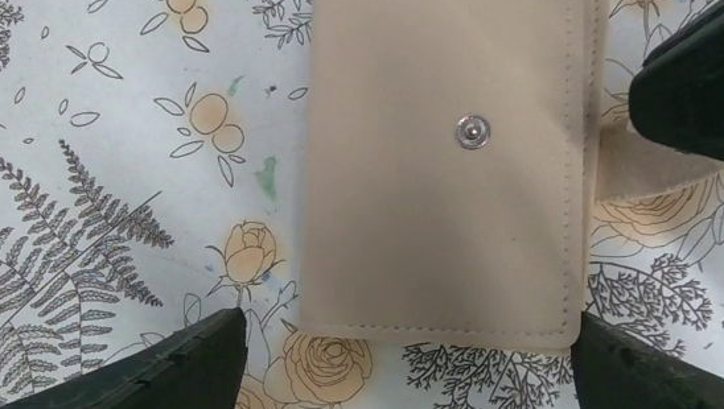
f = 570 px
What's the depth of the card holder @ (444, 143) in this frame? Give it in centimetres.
About 14.3 cm.
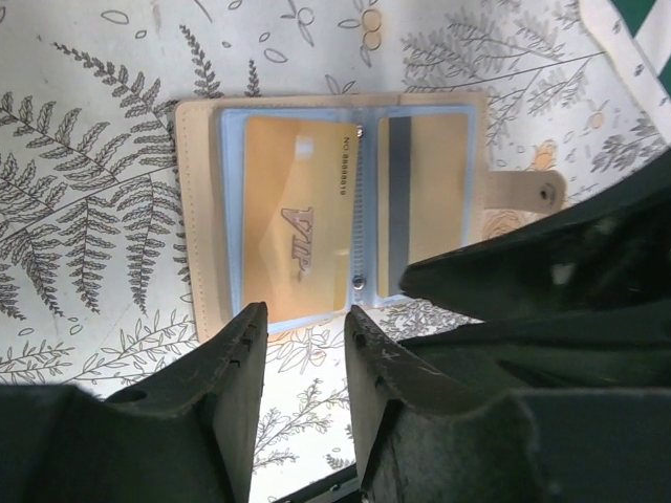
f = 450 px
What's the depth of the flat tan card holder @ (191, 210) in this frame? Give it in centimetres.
About 18.0 cm.
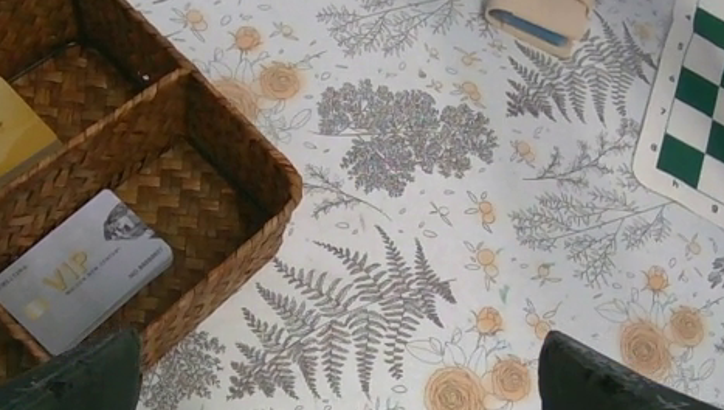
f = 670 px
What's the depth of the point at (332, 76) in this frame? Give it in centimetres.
About 47.4 cm.
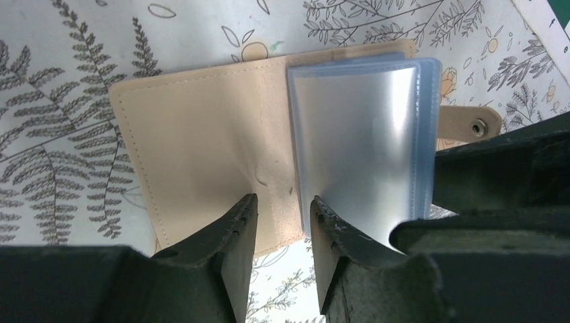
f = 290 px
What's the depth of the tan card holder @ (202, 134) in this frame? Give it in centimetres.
About 13.0 cm.
